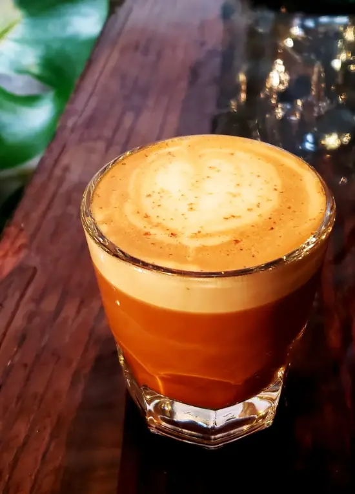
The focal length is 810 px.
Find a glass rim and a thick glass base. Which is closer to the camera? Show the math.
Glass rim: at (188, 274), depth ≈ 22.5 cm
Thick glass base: at (204, 418), depth ≈ 27.9 cm
Compare the depths: 22.5 < 27.9
Answer: glass rim
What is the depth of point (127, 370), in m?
0.284
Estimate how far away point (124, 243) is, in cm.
23.9
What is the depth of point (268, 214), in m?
0.246
